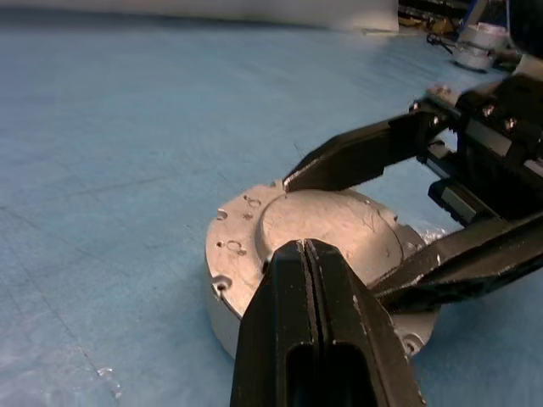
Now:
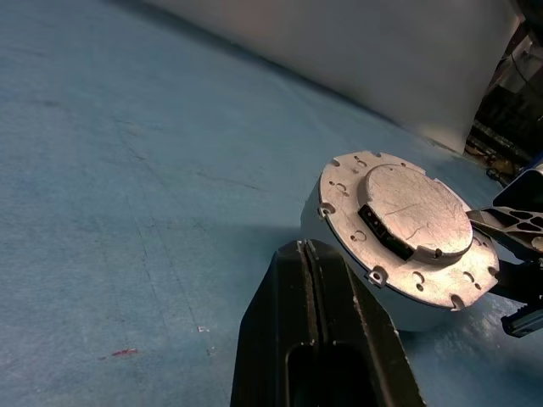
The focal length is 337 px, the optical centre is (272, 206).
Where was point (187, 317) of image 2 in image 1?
[84, 366]
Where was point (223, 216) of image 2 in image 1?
[115, 230]
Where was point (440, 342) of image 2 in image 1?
hidden
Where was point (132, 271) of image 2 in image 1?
[7, 345]
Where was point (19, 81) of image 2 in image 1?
out of view
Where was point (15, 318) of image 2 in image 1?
out of view
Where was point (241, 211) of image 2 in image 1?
[136, 214]
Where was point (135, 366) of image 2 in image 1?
out of view
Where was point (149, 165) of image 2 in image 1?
[15, 210]
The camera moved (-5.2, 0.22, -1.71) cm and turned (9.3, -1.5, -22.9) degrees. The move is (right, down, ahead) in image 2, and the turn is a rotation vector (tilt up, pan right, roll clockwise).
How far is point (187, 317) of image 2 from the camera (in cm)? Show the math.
Same point in image 1: (84, 366)
Lens distortion: small
With the camera's turn undone = (84, 366) rotated by (-9.3, 1.5, 22.9) degrees = (21, 341)
Shift in x = 21 - 187 = -166 px
Pixels from centre = 21 - 272 = -251 px
Depth = (focal length * move right - pixels from centre * move ahead) / shift = (337 * (-5.2) - (-251) * (-1.71)) / (-166) = (-1752.4 - 429.21) / (-166) = -2181.61 / (-166) = 13.1 cm
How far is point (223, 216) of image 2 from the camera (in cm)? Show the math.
Same point in image 1: (115, 230)
Lens distortion: small
With the camera's turn undone = (115, 230) rotated by (-9.3, 1.5, 22.9) degrees = (116, 222)
Shift in x = 116 - 223 = -107 px
Pixels from centre = 116 - 272 = -156 px
Depth = (focal length * move right - pixels from centre * move ahead) / shift = (337 * (-5.2) - (-156) * (-1.71)) / (-107) = (-1752.4 - 266.76) / (-107) = -2019.16 / (-107) = 18.9 cm
